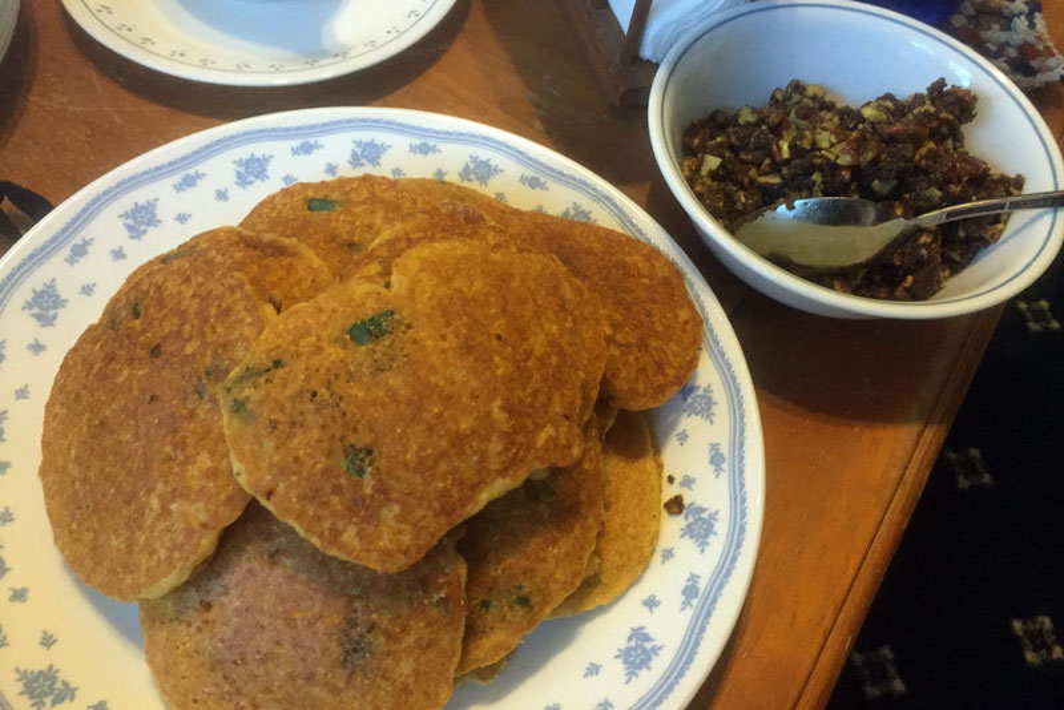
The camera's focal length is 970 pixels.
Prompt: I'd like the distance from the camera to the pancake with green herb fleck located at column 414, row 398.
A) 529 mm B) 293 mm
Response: B

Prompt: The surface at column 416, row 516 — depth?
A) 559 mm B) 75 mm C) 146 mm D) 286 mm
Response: D

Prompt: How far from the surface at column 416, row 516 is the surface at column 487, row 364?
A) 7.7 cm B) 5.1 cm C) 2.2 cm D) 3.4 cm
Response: B

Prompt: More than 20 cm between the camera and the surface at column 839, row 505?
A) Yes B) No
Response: A

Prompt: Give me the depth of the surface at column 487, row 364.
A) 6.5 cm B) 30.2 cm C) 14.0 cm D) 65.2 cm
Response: B

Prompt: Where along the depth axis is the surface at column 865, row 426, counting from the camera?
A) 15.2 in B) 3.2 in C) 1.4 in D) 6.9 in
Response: A

